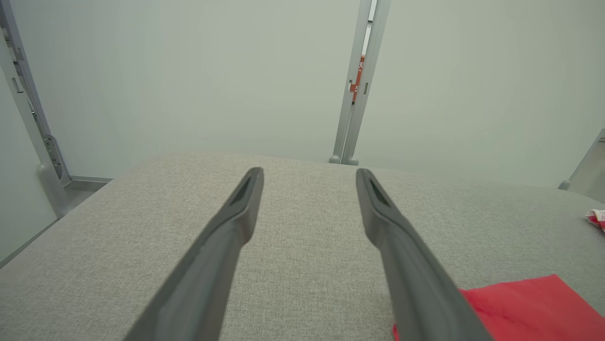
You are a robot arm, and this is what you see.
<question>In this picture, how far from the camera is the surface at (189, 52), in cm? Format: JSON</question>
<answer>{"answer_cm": 67.0}</answer>
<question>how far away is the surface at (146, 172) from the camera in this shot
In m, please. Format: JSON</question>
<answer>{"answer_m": 0.410}</answer>
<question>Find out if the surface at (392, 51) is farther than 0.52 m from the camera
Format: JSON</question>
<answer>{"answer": true}</answer>
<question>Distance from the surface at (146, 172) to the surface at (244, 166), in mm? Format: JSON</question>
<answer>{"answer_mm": 173}</answer>
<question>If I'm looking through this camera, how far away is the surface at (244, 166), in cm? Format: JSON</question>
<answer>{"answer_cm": 44.6}</answer>
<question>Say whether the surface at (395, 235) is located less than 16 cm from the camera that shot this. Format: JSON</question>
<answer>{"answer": true}</answer>
